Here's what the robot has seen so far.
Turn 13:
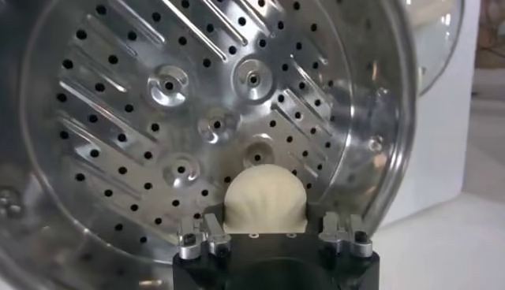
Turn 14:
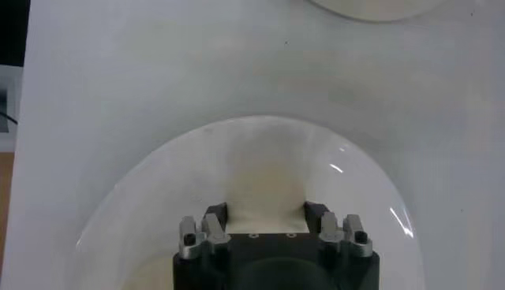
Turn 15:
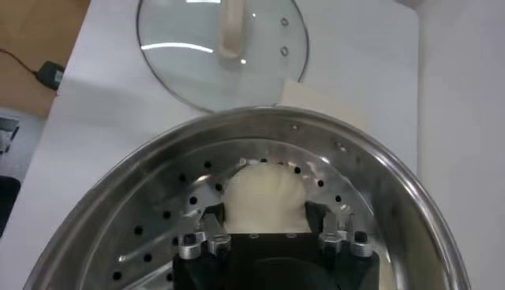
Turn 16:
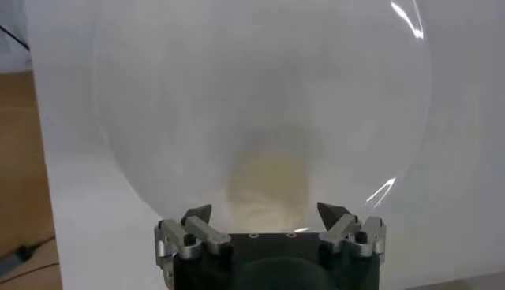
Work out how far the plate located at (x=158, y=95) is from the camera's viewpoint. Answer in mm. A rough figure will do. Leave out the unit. 227
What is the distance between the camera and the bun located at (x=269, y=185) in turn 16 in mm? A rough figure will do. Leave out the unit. 266
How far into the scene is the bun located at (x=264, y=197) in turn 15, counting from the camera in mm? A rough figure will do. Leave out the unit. 227
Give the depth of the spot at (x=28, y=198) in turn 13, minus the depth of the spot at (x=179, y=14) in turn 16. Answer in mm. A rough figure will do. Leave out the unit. -35
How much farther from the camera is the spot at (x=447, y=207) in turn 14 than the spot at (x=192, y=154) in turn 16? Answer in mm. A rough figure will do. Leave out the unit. 40
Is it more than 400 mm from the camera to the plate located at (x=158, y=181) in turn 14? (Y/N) N.
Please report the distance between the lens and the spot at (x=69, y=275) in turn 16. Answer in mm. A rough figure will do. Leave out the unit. 244
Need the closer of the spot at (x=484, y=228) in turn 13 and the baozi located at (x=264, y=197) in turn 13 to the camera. baozi located at (x=264, y=197) in turn 13
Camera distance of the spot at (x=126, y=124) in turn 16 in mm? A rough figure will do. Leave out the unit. 219
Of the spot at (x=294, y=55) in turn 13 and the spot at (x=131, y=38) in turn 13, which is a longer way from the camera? spot at (x=294, y=55) in turn 13
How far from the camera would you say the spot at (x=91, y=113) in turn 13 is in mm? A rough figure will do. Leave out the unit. 199
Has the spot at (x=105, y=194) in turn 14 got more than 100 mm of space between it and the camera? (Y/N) Y.
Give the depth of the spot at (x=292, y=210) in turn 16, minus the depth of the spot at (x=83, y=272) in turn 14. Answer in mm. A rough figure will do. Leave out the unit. 80
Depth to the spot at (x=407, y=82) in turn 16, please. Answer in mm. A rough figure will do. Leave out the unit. 268
